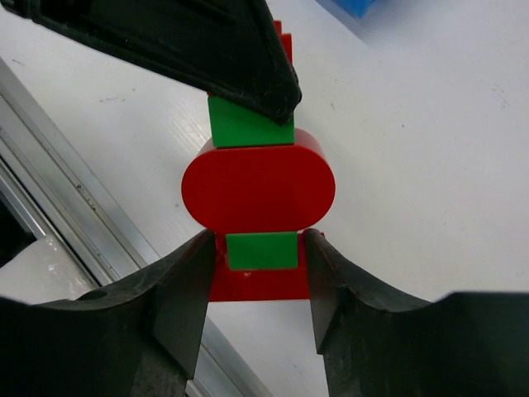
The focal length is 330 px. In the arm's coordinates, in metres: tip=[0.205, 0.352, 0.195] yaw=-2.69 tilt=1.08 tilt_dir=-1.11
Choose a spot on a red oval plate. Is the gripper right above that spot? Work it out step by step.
Red oval plate: at (258, 188)
Going straight down, the gripper lands at: (258, 237)
Offset right in the picture: about 0.001 m
Offset up in the picture: about 0.020 m
Picture right, in the arm's axes = (cos(yaw), sin(yaw)) = (cos(-2.69), sin(-2.69)) = (-0.900, -0.436)
Picture up, in the arm's axes = (-sin(yaw), cos(yaw)) = (0.436, -0.900)
Move = offset right * picture right + offset up * picture up = 0.001 * (-0.900, -0.436) + 0.020 * (0.436, -0.900) = (0.008, -0.018) m
Goal = tip + move = (0.205, 0.352) + (0.008, -0.018) = (0.213, 0.334) m
Distance to move = sqrt(0.008^2 + (-0.018)^2) = 0.01970 m
Lined up (within 0.02 m)? 0.01970 < 0.02, so yes
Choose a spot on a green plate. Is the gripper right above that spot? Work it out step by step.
Green plate: at (262, 251)
Going straight down, the gripper lands at: (258, 237)
Offset right in the picture: about 0.002 m
Offset up in the picture: about -0.005 m
Picture right, in the arm's axes = (cos(yaw), sin(yaw)) = (cos(-2.69), sin(-2.69)) = (-0.900, -0.436)
Picture up, in the arm's axes = (-sin(yaw), cos(yaw)) = (0.436, -0.900)
Move = offset right * picture right + offset up * picture up = 0.002 * (-0.900, -0.436) + (-0.005) * (0.436, -0.900) = (-0.004, 0.004) m
Goal = tip + move = (0.205, 0.352) + (-0.004, 0.004) = (0.201, 0.356) m
Distance to move = sqrt((-0.004)^2 + 0.004^2) = 0.006 m
Lined up (within 0.02 m)? 0.006 < 0.02, so yes
